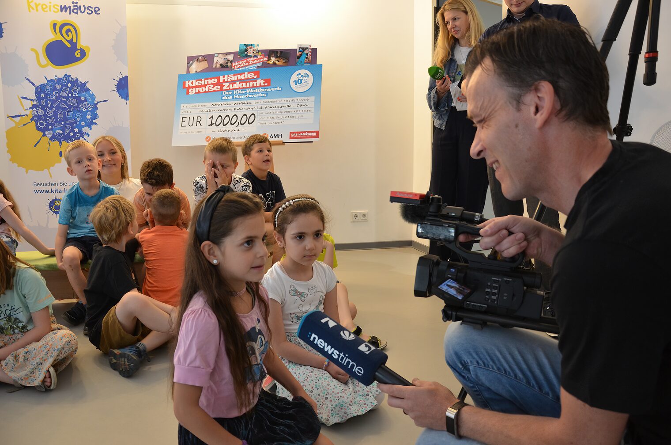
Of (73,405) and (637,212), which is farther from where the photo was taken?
(73,405)

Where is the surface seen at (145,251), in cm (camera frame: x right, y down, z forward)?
(-97, 15, 269)

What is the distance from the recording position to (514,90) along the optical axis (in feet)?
3.06

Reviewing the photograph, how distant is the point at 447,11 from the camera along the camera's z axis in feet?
9.77

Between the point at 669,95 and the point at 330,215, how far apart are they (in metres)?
3.21

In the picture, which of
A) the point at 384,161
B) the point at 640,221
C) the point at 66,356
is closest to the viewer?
the point at 640,221

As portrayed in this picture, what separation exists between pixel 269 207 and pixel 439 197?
2476mm

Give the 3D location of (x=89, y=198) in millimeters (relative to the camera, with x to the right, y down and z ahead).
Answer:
(-1486, -147, 3191)

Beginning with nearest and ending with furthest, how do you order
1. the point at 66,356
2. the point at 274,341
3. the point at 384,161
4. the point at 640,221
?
the point at 640,221 → the point at 274,341 → the point at 66,356 → the point at 384,161

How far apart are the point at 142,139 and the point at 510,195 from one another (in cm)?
417

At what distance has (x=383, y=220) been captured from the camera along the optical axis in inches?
197

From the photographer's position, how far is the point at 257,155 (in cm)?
359

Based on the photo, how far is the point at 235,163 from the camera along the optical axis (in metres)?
3.47

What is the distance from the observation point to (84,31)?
4.22 metres

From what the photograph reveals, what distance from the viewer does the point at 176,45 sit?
455 centimetres

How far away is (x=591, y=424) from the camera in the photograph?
78 cm

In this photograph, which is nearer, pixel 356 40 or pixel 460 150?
pixel 460 150

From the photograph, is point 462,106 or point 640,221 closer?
point 640,221

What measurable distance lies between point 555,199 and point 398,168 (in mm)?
4025

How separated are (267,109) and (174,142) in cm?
85

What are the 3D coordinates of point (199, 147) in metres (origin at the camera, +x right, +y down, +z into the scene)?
(-1.19, -0.66, 4.64)

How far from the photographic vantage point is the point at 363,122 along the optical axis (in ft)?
15.9

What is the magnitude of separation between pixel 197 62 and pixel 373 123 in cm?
163
